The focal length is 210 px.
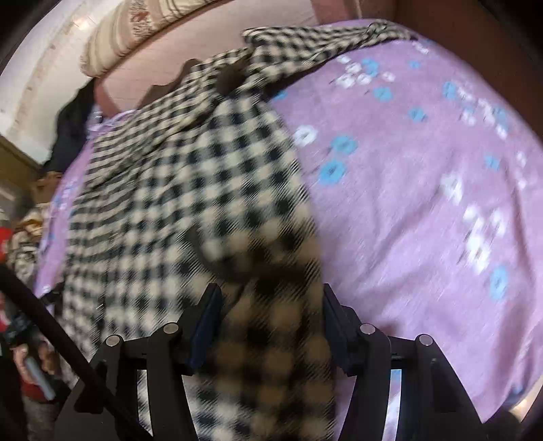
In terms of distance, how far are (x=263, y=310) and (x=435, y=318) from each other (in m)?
0.096

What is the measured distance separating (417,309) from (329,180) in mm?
96

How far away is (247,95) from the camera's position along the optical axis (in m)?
0.191

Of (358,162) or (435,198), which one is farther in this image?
(358,162)

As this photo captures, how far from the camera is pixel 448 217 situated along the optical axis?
0.300 feet

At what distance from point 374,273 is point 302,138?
0.381 feet

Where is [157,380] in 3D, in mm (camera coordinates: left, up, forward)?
(35, -46, 47)

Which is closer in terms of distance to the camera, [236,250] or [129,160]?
[236,250]

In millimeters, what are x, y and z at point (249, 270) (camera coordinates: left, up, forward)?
(11, -22, 122)

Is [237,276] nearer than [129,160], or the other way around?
[237,276]

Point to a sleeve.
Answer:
[322, 37]

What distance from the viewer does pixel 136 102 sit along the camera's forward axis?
1.502 ft

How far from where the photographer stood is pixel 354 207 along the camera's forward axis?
0.119 meters

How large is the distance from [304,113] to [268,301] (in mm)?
163

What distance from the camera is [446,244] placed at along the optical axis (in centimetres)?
8.7

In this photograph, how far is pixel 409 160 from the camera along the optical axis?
0.116 m

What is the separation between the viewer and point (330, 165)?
0.137 metres

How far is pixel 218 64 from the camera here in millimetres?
268
